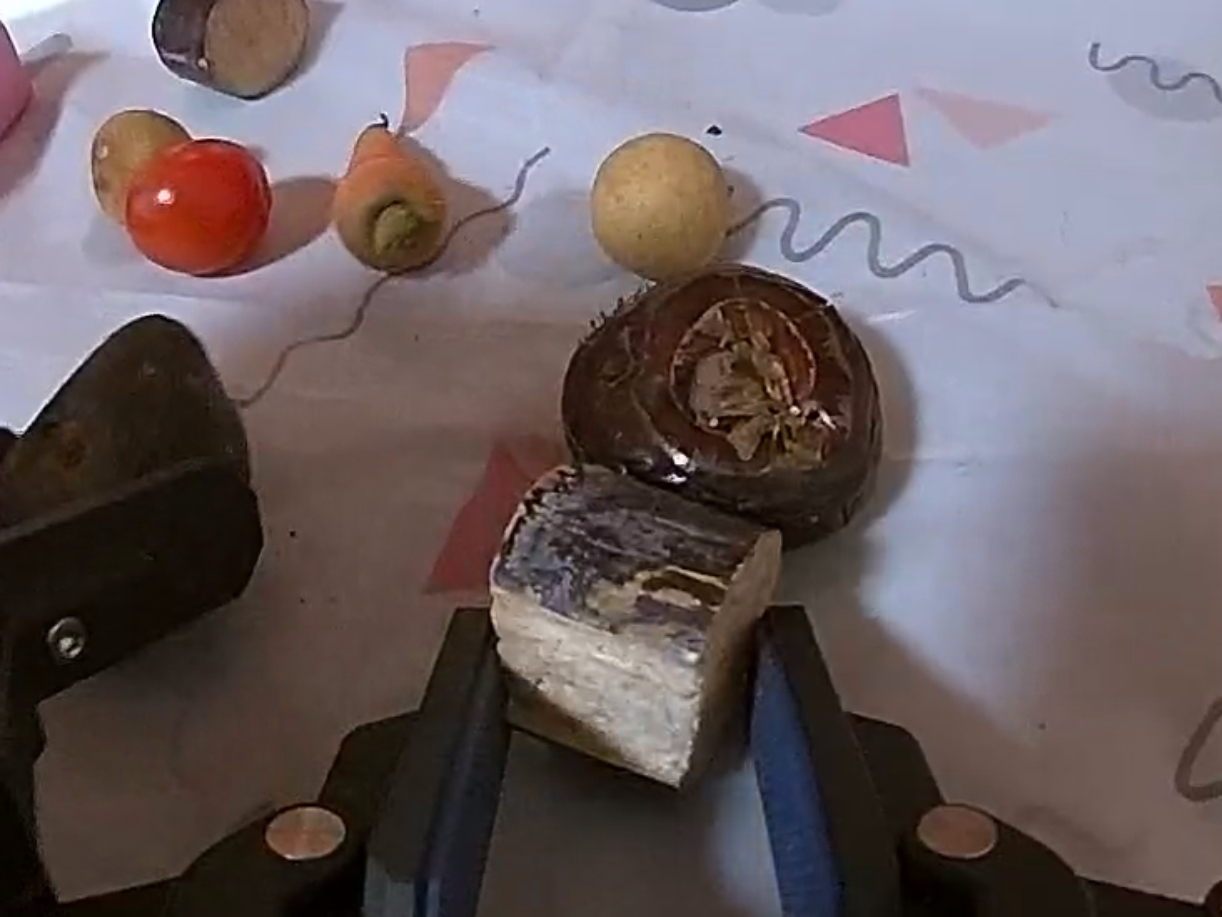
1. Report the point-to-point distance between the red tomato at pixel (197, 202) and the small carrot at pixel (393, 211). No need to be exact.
Around 0.04 m, point to point.
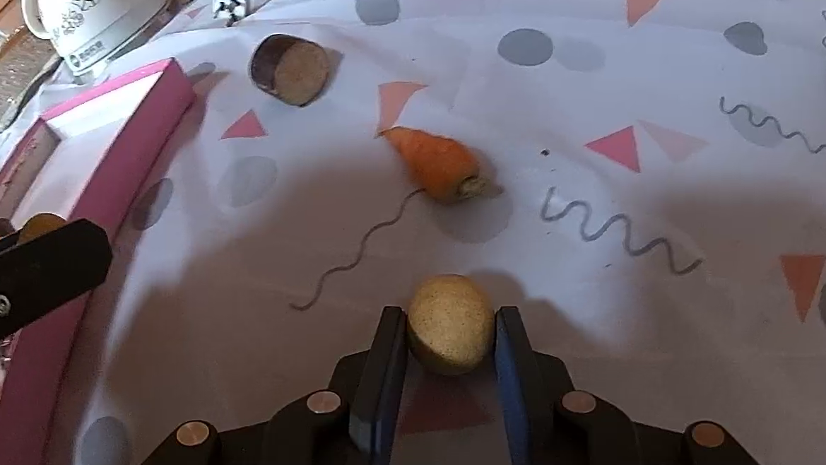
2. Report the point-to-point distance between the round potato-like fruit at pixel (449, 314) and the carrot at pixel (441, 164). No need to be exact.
Around 0.06 m, point to point.
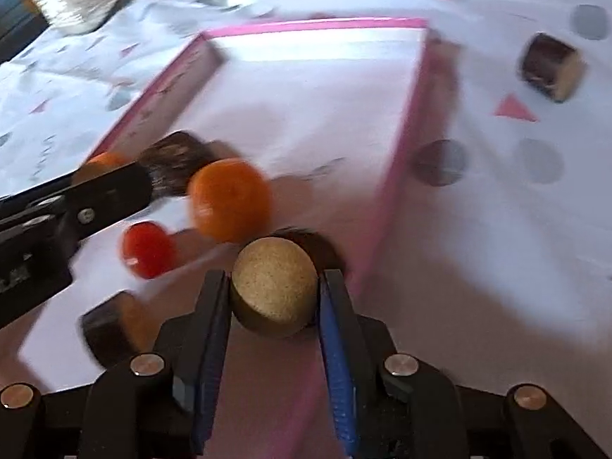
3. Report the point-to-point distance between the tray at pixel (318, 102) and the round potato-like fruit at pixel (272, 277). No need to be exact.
Around 0.18 m, point to point.
